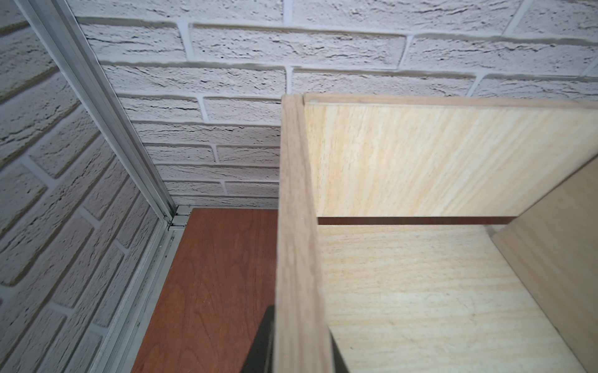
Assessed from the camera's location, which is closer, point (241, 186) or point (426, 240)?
point (426, 240)

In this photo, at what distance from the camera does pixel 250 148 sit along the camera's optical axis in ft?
1.372

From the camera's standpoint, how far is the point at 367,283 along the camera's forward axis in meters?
0.163

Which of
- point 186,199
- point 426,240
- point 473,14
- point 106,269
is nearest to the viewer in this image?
point 426,240

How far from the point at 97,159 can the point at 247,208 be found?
0.294 meters

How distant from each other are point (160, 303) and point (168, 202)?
0.725ft

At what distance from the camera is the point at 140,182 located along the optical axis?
437 millimetres

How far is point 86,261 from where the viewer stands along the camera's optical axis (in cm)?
33.4

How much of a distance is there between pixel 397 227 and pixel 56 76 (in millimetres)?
458

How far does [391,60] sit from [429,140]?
256 millimetres

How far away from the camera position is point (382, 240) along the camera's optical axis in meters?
0.186

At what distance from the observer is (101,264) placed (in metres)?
0.360

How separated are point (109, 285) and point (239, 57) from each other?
43.3cm

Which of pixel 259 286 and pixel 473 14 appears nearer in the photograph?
pixel 473 14

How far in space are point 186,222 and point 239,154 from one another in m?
0.218

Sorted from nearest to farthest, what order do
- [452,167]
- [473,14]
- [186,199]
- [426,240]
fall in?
1. [452,167]
2. [426,240]
3. [473,14]
4. [186,199]

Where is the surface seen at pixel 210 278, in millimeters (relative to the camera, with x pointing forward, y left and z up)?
(406, 163, -158)

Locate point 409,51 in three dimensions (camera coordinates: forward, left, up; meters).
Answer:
(0.306, -0.168, 0.193)

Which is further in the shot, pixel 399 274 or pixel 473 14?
pixel 473 14

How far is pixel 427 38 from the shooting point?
0.970ft

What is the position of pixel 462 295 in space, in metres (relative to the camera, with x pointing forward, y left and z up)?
(0.161, -0.129, -0.075)

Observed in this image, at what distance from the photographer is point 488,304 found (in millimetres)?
158

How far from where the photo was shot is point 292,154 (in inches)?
3.48
